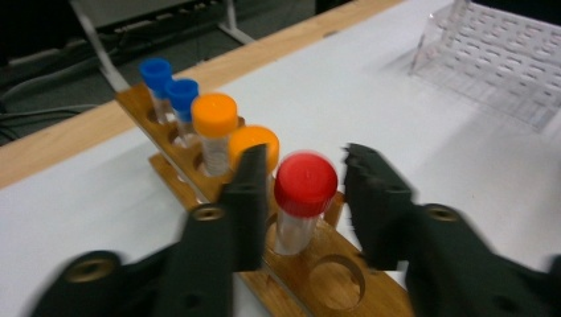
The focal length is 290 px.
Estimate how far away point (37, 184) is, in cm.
26.3
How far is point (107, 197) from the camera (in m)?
0.252
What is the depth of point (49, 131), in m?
0.340
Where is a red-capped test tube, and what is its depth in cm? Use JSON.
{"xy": [306, 175], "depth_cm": 8.5}
